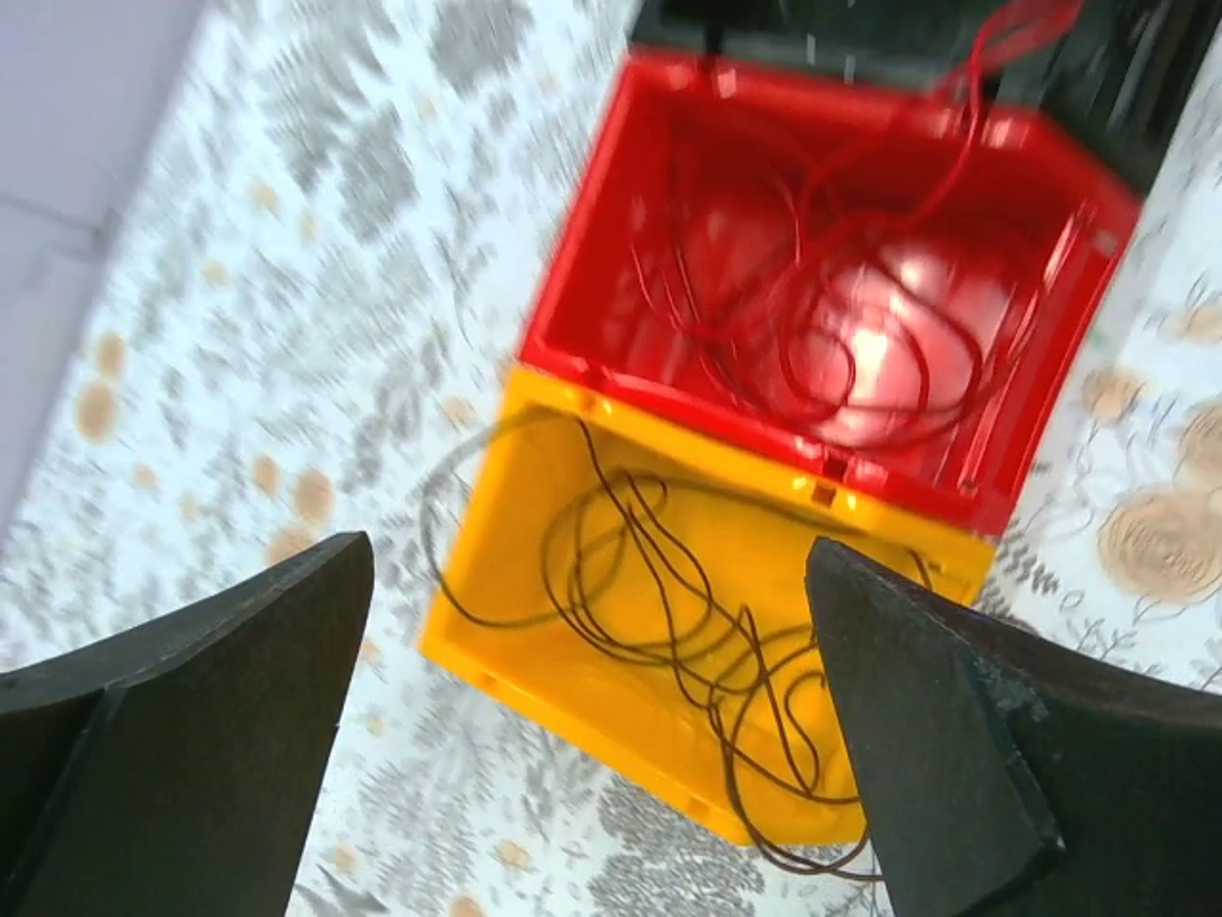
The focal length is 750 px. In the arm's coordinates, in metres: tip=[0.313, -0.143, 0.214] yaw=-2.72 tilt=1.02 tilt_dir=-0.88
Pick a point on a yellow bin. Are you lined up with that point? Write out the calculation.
Yellow bin: at (625, 711)
Going straight down, the gripper lands at: (763, 544)
Offset right in the image ≈ -0.045 m
Offset up in the image ≈ -0.063 m
Image right, in the arm's axes = (cos(yaw), sin(yaw)) = (cos(-2.72), sin(-2.72)) = (-0.912, -0.409)
Image up, in the arm's axes = (-sin(yaw), cos(yaw)) = (0.409, -0.912)
Move = offset right × image right + offset up × image up = -0.045 × (-0.912, -0.409) + (-0.063) × (0.409, -0.912) = (0.015, 0.076) m
Target = tip + move = (0.313, -0.143) + (0.015, 0.076) = (0.328, -0.067) m
Length of the move = √(0.015² + 0.076²) = 0.077 m
Lined up (within 0.02 m)? 0.077 ≥ 0.02, so no
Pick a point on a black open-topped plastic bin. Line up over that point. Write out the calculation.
Black open-topped plastic bin: at (1117, 77)
Going straight down, the gripper lands at: (763, 544)
Offset right in the image ≈ 0.125 m
Offset up in the image ≈ 0.151 m
Image right, in the arm's axes = (cos(yaw), sin(yaw)) = (cos(-2.72), sin(-2.72)) = (-0.912, -0.409)
Image up, in the arm's axes = (-sin(yaw), cos(yaw)) = (0.409, -0.912)
Move = offset right × image right + offset up × image up = 0.125 × (-0.912, -0.409) + 0.151 × (0.409, -0.912) = (-0.052, -0.189) m
Target = tip + move = (0.313, -0.143) + (-0.052, -0.189) = (0.261, -0.332) m
Length of the move = √((-0.052)² + (-0.189)²) = 0.196 m
Already lined up (within 0.02 m)? 0.196 ≥ 0.02, so no
